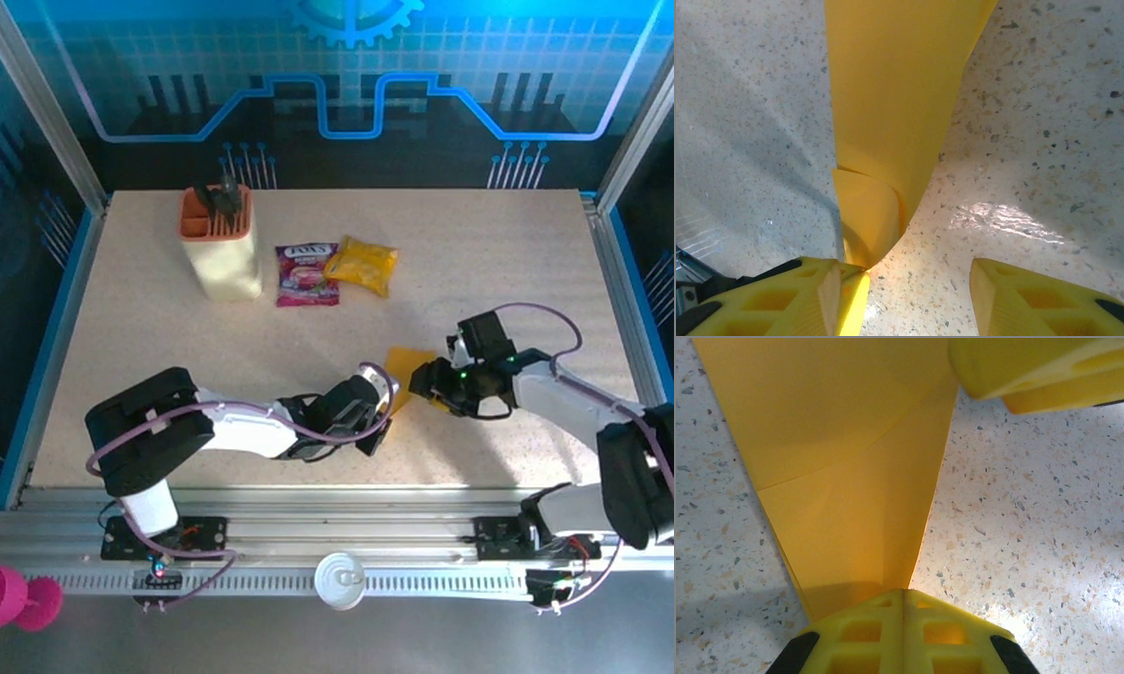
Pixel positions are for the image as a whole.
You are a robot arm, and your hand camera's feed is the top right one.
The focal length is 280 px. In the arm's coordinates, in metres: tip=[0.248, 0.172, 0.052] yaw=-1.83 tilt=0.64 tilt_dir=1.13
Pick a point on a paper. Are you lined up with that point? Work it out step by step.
Paper: at (893, 91)
Spot straight below the gripper: (960, 219)
Gap right in the image ~ -0.034 m
Gap up in the image ~ 0.056 m
Image right, in the arm's axes = (cos(yaw), sin(yaw)) = (cos(-1.83), sin(-1.83)) = (-0.256, -0.967)
Image up, in the arm's axes = (-sin(yaw), cos(yaw)) = (0.967, -0.256)
Move = gap right * image right + gap up * image up = -0.034 * (-0.256, -0.967) + 0.056 * (0.967, -0.256) = (0.063, 0.019) m
Target = tip + move = (0.248, 0.172) + (0.063, 0.019) = (0.311, 0.191) m
Length of the move = sqrt(0.063**2 + 0.019**2) = 0.066 m
Lined up (within 0.02 m)? 0.066 >= 0.02, so no
